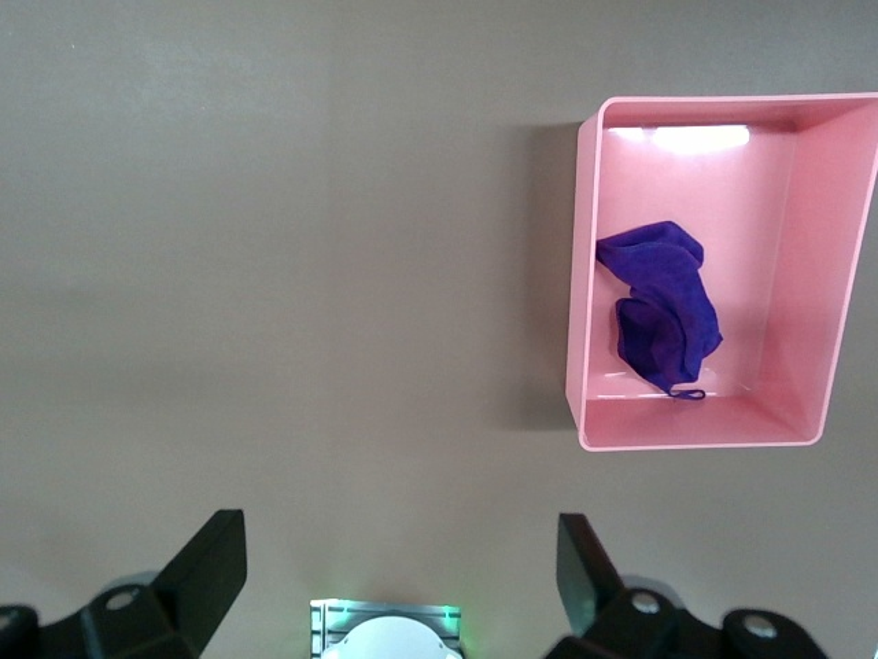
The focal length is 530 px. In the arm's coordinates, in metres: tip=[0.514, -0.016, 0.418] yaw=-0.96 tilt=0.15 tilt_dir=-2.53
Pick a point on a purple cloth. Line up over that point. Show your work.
Purple cloth: at (668, 328)
Spot straight below the gripper: (428, 285)
Offset right in the image ≈ 0.240 m
Offset up in the image ≈ -0.036 m
Image right, in the arm's axes = (cos(yaw), sin(yaw)) = (cos(-0.96), sin(-0.96)) = (0.574, -0.819)
Image up, in the arm's axes = (-sin(yaw), cos(yaw)) = (0.819, 0.574)
Move = offset right · image right + offset up · image up = 0.240 · (0.574, -0.819) + (-0.036) · (0.819, 0.574) = (0.108, -0.217) m
New position = tip + move = (0.514, -0.016) + (0.108, -0.217) = (0.622, -0.233) m
Distance to move = √(0.108² + (-0.217)²) = 0.242 m
Lined up before the move (within 0.02 m)? 0.242 ≥ 0.02, so no
